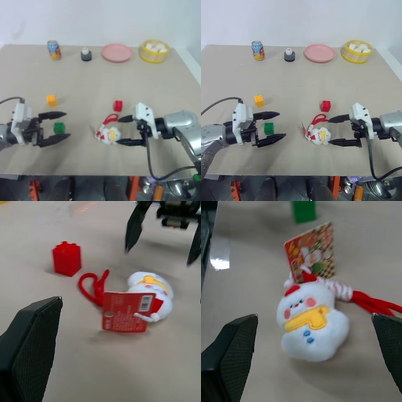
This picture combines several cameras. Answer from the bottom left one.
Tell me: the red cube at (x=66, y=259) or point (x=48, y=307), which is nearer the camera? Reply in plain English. point (x=48, y=307)
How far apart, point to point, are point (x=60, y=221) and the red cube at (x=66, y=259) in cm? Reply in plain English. Best guess: 25.2 centimeters.
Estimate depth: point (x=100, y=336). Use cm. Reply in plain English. 23.4 centimeters, roughly.
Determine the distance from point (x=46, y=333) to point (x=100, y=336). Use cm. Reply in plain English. My estimate is 15.5 centimeters.
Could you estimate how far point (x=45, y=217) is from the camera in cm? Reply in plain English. 53.3 centimeters from the camera.
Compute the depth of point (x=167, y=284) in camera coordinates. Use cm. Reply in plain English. Roughly 25.6 centimeters.
